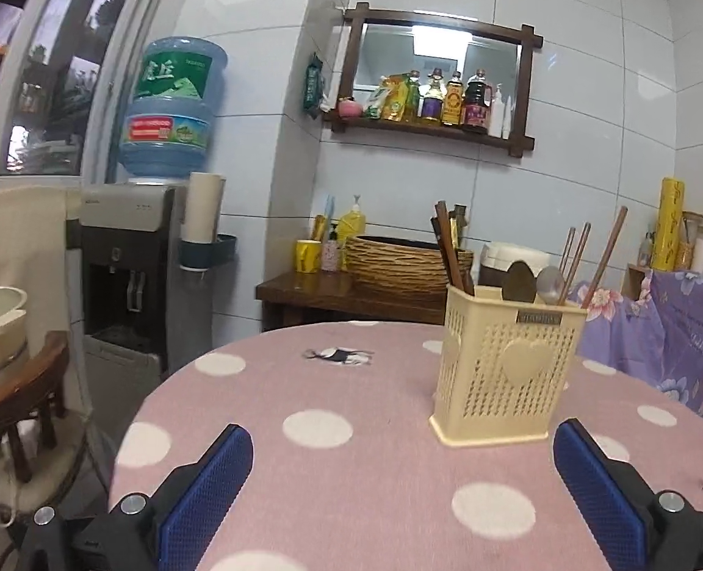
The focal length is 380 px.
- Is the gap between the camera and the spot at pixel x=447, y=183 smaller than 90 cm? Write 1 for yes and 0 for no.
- 0
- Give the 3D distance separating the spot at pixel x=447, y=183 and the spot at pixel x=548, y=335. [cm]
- I'd say 108.2 cm.
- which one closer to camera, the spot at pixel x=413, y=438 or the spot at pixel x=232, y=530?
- Going with the spot at pixel x=232, y=530.
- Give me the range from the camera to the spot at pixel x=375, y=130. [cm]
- It's 131.8 cm away.
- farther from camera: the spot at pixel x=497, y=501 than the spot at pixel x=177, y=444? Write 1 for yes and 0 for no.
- 0
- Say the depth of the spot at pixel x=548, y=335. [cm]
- The depth is 32.0 cm.
